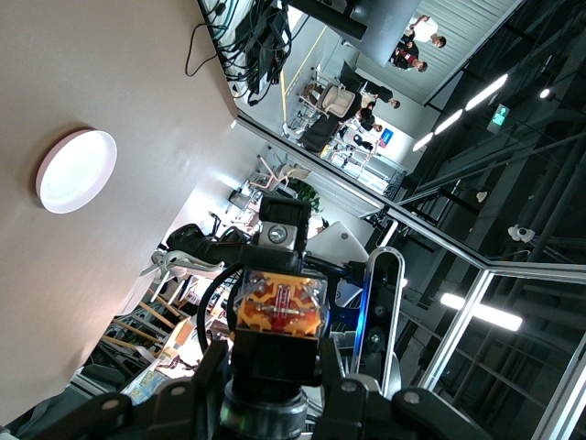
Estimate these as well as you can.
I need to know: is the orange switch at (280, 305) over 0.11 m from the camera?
Yes
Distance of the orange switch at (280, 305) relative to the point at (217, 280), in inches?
3.2 in
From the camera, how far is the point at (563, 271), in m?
1.000 m
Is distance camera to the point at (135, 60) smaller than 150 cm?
Yes
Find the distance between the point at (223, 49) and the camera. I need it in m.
0.997 m
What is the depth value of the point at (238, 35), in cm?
101.7 cm
